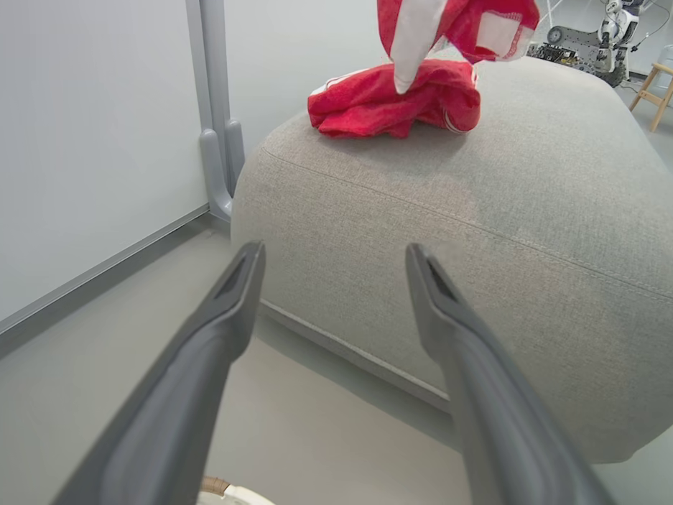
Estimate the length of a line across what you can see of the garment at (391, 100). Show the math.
Physical size: about 18.3 cm
Opposite edges: (308, 107), (478, 93)
Size in pixels = sqrt((478 - 308)^2 + (107 - 93)^2) = 171 px
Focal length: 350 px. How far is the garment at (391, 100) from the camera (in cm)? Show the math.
Distance from the camera = focal length * physical size / size in pixels = 350 * 18.3 / 171 = 37.5 cm
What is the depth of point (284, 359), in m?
0.561
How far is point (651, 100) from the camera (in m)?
2.257
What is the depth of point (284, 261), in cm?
43.6
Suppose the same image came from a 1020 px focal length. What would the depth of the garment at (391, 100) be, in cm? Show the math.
Distance from the camera = focal length * physical size / size in pixels = 1020 * 18.3 / 171 = 109.2 cm
